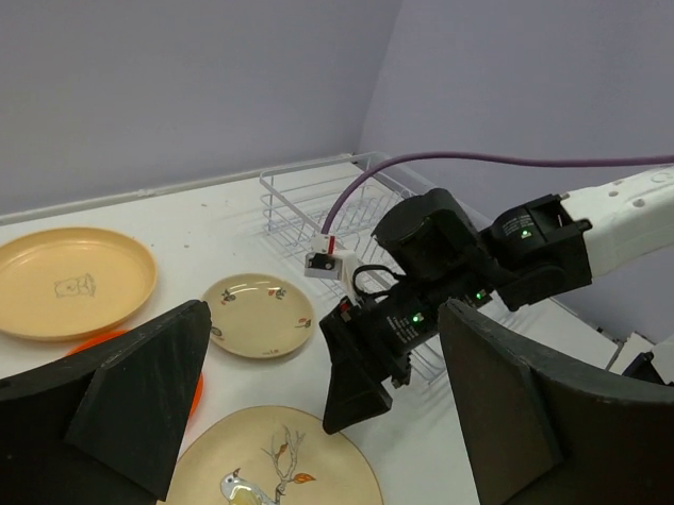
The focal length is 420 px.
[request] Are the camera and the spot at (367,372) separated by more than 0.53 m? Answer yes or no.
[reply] No.
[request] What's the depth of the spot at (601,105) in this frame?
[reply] ~0.69 m.
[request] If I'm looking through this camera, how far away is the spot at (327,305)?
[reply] ~0.61 m.
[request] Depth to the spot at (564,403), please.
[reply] ~0.07 m.
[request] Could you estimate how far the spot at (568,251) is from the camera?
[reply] ~0.30 m.
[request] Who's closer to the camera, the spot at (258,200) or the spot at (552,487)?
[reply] The spot at (552,487).
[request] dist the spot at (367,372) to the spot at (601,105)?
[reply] ~0.63 m.
